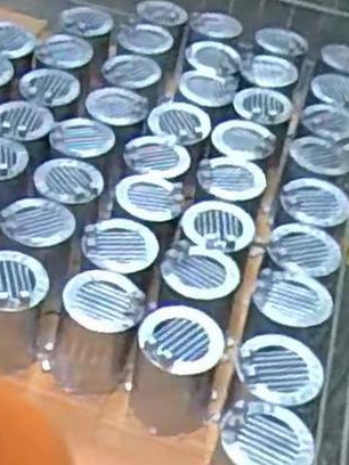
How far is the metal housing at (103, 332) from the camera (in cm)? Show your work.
Edge pixels: (108, 271), (88, 394)
Actual span ≈ 14.1 cm
Span in pixels = √((108 - 88)² + (394 - 271)²) = 125 px
Focal length ≈ 810 px
Depth = focal length · actual span / span in pixels = 810 · 14.1 / 125 = 91.4 cm
